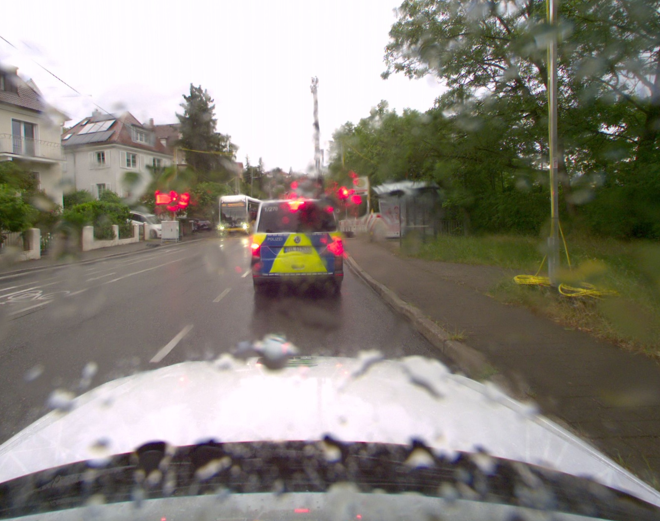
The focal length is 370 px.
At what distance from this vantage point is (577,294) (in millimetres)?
4475

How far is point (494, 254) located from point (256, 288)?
7.63 m

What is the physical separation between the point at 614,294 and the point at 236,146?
6282 cm

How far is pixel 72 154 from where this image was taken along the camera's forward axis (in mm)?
31810

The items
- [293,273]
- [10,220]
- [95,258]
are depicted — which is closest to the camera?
[293,273]

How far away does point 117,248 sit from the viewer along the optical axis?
18177mm

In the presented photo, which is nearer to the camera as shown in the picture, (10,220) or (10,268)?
(10,268)

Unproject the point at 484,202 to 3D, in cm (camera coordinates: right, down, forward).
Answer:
(720, -281, 1846)

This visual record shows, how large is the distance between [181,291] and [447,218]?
730 inches

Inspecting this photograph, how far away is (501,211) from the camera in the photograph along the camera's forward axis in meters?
17.1

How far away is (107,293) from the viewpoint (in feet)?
24.0

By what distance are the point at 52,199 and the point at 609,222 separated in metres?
27.9

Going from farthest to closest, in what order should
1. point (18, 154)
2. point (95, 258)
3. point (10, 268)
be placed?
point (18, 154) > point (95, 258) > point (10, 268)

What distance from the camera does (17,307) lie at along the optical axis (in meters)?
5.91

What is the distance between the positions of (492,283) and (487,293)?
360 millimetres

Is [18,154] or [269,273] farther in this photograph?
[18,154]

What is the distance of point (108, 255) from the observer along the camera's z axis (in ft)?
48.2

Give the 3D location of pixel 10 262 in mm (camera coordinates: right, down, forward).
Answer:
(-11196, 137, 11607)

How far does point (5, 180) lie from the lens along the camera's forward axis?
555 inches

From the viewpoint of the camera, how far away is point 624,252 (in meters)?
10.9

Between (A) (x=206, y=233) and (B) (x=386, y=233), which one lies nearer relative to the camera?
(B) (x=386, y=233)

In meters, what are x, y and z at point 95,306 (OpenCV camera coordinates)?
(-4.22, 0.82, 6.23)

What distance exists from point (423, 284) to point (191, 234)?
2699 centimetres
